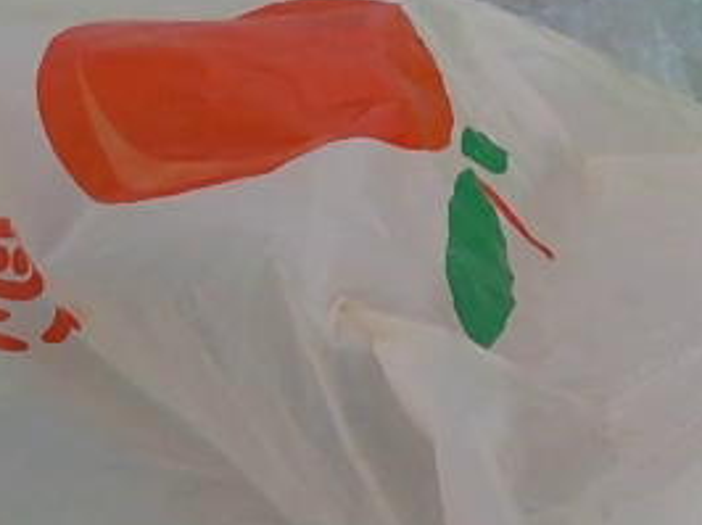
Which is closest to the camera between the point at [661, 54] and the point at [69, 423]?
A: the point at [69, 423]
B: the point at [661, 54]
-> A
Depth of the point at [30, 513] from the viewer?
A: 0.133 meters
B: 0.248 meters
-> B
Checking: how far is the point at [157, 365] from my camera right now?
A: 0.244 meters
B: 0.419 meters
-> A
